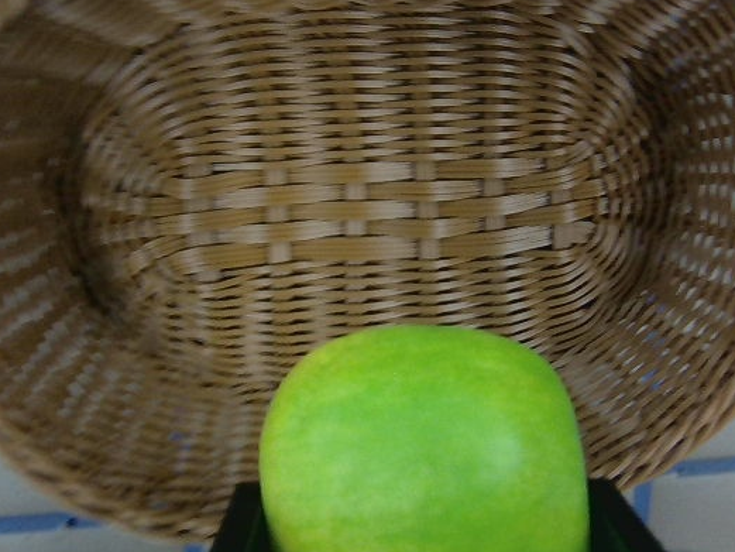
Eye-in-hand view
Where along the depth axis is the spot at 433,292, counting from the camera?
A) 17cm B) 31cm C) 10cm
B)

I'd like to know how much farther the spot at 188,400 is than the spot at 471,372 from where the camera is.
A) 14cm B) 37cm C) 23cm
A)

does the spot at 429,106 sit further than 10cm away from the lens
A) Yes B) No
A)

